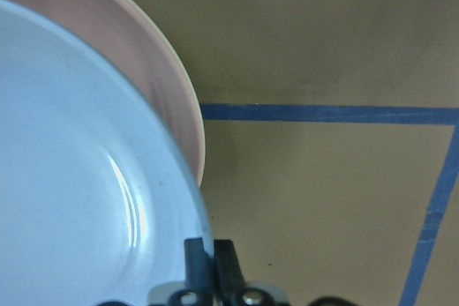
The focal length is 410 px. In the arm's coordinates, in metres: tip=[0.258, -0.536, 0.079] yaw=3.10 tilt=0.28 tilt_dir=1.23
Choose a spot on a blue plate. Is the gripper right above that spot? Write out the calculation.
Blue plate: pixel (48, 201)
Where the gripper would land: (211, 164)
Gap right in the picture ≈ -0.077 m
Gap up in the picture ≈ 0.005 m (as if seen from straight overhead; perspective puts the point's pixel below the landing spot)
Picture right, in the arm's axes = (cos(yaw), sin(yaw)) = (cos(3.10), sin(3.10)) = (-0.999, 0.042)
Picture up, in the arm's axes = (-sin(yaw), cos(yaw)) = (-0.042, -0.999)
Move = gap right * picture right + gap up * picture up = -0.077 * (-0.999, 0.042) + 0.005 * (-0.042, -0.999) = (0.077, -0.008) m
Target = tip + move = (0.258, -0.536) + (0.077, -0.008) = (0.335, -0.544) m
Length of the move = sqrt(0.077^2 + (-0.008)^2) = 0.077 m
Lined up (within 0.02 m)? 0.077 >= 0.02, so no
